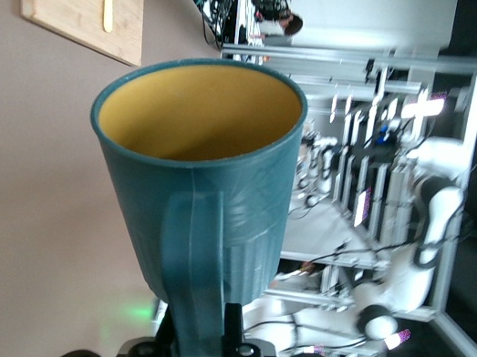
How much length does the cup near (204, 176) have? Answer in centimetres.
Estimated 11.1 cm.
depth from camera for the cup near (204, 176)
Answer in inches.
The cup near (204, 176) sits about 4.2 in away.
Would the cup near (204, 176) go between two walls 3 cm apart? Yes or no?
No
